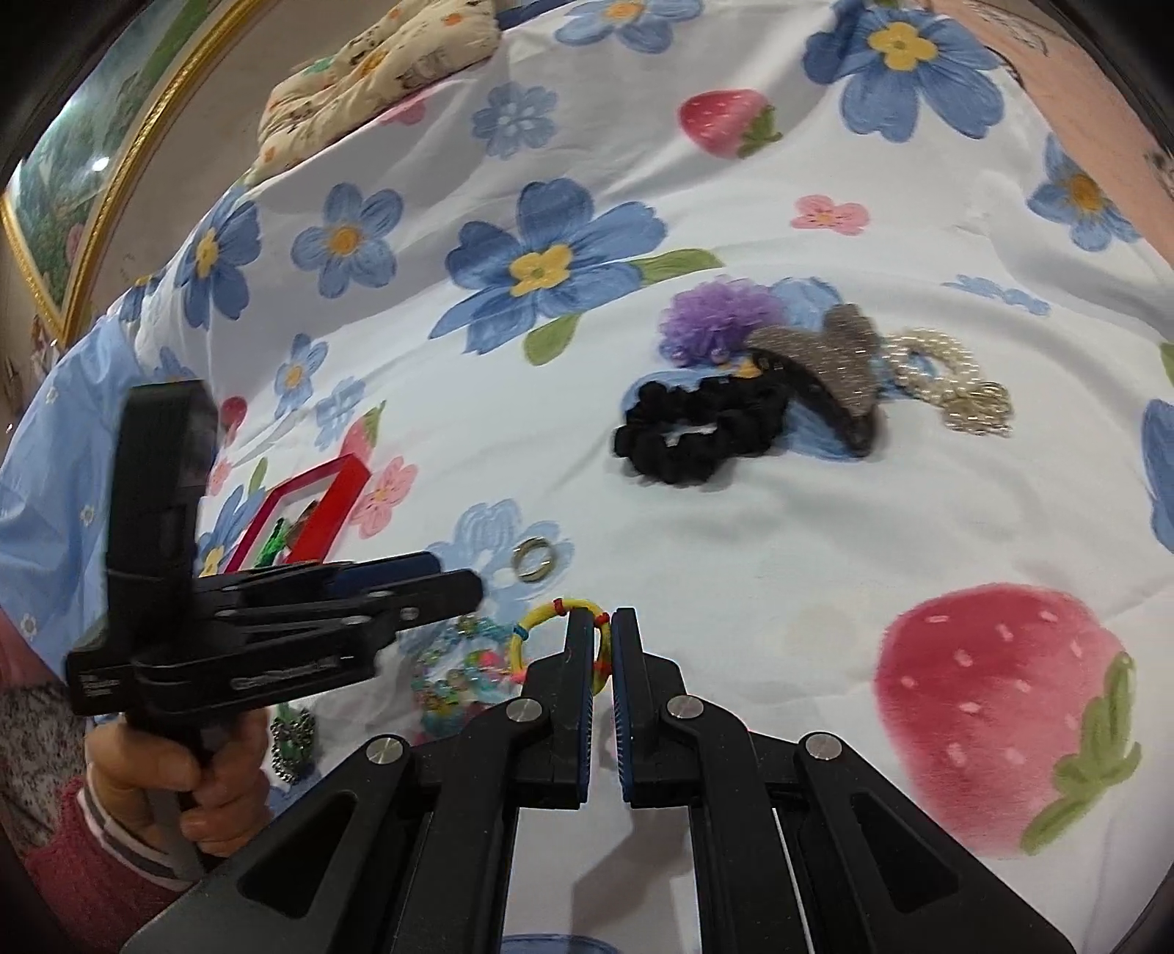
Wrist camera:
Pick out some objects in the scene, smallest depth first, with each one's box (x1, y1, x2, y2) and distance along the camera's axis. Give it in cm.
1. pearl bracelet: [880, 329, 1013, 436], 16.5 cm
2. glittery hair claw clip: [746, 305, 881, 457], 18.4 cm
3. colorful beaded bracelet: [411, 616, 514, 738], 18.7 cm
4. black scrunchie: [613, 372, 791, 484], 19.2 cm
5. gold ring: [511, 537, 557, 583], 23.3 cm
6. purple scrunchie: [660, 276, 784, 366], 25.5 cm
7. red box: [223, 454, 371, 573], 35.1 cm

